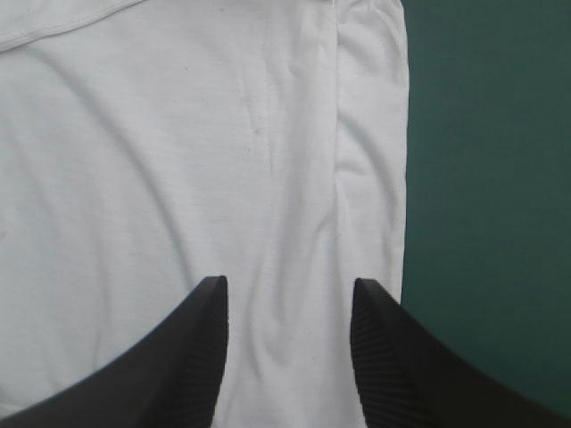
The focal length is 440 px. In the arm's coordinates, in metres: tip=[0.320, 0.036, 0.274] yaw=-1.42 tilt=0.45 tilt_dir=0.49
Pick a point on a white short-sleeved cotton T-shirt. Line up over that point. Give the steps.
White short-sleeved cotton T-shirt: pixel (187, 142)
Going straight down, the gripper lands at: (326, 257)
Gap right in the picture ≈ -0.103 m
Gap up in the picture ≈ 0.080 m
Picture right, in the arm's axes = (cos(yaw), sin(yaw)) = (cos(-1.42), sin(-1.42)) = (0.150, -0.989)
Picture up, in the arm's axes = (-sin(yaw), cos(yaw)) = (0.989, 0.150)
Move = gap right · picture right + gap up · picture up = -0.103 · (0.150, -0.989) + 0.080 · (0.989, 0.150) = (0.064, 0.114) m
New position = tip + move = (0.320, 0.036) + (0.064, 0.114) = (0.384, 0.150) m
Length of the move = √(0.064² + 0.114²) = 0.131 m
Already lined up (within 0.02 m)? 0.131 ≥ 0.02, so no
